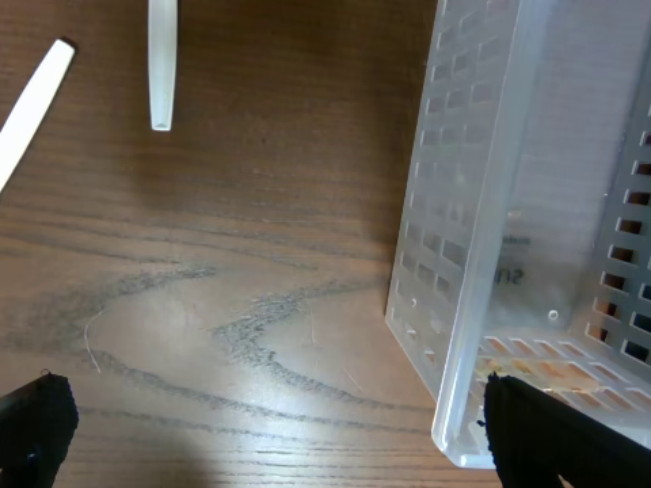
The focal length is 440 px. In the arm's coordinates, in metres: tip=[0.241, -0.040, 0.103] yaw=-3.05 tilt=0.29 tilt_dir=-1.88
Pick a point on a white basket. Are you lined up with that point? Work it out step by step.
White basket: pixel (547, 293)
Going straight down, the gripper lands at: (244, 271)
Gap right in the picture ≈ 0.155 m
Gap up in the picture ≈ -0.014 m
Picture right, in the arm's axes = (cos(yaw), sin(yaw)) = (cos(-3.05), sin(-3.05)) = (-0.996, -0.091)
Picture up, in the arm's axes = (-sin(yaw), cos(yaw)) = (0.091, -0.996)
Move = gap right * picture right + gap up * picture up = 0.155 * (-0.996, -0.091) + (-0.014) * (0.091, -0.996) = (-0.156, 0.000) m
Goal = tip + move = (0.241, -0.040) + (-0.156, 0.000) = (0.085, -0.040) m
Distance to move = sqrt((-0.156)^2 + 0.000^2) = 0.156 m
Lined up (within 0.02 m)? 0.156 >= 0.02, so no
